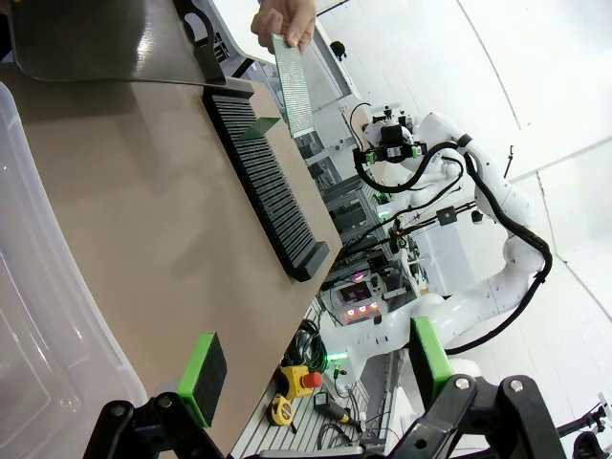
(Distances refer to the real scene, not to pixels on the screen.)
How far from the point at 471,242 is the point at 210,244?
434.8cm

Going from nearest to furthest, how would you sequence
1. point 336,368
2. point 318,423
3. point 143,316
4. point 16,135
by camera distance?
point 16,135
point 143,316
point 318,423
point 336,368

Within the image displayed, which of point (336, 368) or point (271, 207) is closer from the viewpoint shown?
point (271, 207)

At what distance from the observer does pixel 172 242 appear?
0.474m

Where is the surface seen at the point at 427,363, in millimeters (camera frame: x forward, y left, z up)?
(114, -44, -47)

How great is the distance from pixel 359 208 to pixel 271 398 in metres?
2.178

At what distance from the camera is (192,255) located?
505 millimetres

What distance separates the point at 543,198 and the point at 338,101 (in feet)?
9.397

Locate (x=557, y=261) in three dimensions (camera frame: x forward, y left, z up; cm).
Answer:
(378.5, -338.3, -36.2)

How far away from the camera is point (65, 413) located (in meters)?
0.242

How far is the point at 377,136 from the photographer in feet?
2.705

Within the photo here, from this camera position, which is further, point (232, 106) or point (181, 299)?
point (232, 106)

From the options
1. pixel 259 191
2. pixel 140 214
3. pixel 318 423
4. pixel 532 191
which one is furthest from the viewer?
pixel 532 191

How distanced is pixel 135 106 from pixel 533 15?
174.51 inches

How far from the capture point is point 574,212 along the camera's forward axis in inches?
141.89

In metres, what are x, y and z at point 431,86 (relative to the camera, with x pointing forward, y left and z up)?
(3.610, -1.466, 1.725)

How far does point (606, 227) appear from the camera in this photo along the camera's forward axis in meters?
3.471

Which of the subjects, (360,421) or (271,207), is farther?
(360,421)

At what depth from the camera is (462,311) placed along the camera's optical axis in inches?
32.87

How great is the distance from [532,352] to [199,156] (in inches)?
140.29

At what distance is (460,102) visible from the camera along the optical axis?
3.586 metres

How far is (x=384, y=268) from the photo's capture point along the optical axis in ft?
9.105

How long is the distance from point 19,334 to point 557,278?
4.760 meters
